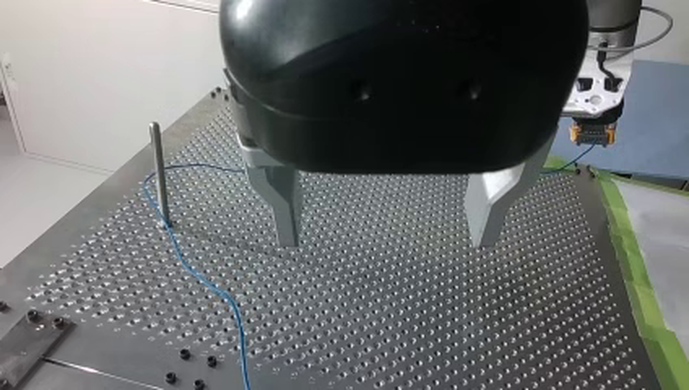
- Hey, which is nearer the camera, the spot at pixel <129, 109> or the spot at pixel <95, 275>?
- the spot at pixel <95, 275>
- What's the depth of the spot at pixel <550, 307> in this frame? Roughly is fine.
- 664 millimeters
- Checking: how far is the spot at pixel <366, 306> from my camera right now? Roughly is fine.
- 619 millimeters
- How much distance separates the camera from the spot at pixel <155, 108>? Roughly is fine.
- 1707 millimeters
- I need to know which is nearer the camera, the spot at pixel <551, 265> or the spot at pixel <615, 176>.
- the spot at pixel <551, 265>
